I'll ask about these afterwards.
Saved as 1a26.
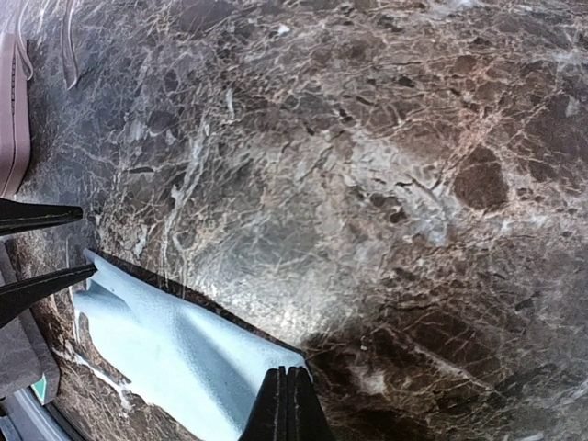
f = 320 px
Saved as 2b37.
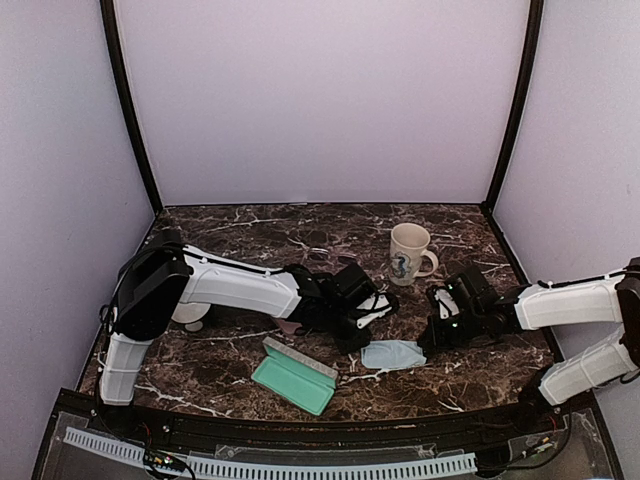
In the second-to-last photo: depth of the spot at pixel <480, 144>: 7.2 cm
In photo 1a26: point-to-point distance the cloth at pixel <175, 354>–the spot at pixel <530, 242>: 13.1 cm
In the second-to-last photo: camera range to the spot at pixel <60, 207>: 12.8 cm
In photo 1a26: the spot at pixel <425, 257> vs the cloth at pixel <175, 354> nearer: the spot at pixel <425, 257>
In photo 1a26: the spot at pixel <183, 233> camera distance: 11.7 cm
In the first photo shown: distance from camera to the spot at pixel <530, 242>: 6.7 cm
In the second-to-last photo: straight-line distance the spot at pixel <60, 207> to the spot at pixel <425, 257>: 15.8 cm
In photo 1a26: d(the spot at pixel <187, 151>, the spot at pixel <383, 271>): 8.1 cm
